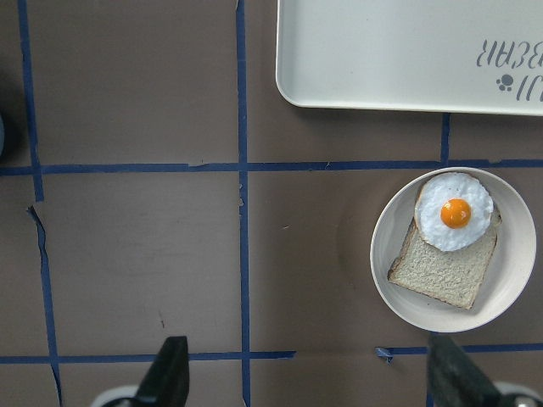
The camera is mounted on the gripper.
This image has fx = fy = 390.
**Question:** Should the orange yolk go down or up in the frame in order to reach the bread?
**Answer:** down

**Question:** If the bread stays perfectly still, does the gripper have to move to the right to line up with it? (Y/N)
**Answer:** Y.

**Question:** Looking at the picture, is the plate at (507, 273) down or up from the orange yolk? Just say which.
**Answer:** down

**Question:** Does the plate at (507, 273) have to move left or right to be centred horizontally in the picture?
**Answer:** left

**Question:** Would the fingertips go beyond being level with the bread if the gripper moved 0.2 m the way it points? (Y/N)
**Answer:** N.

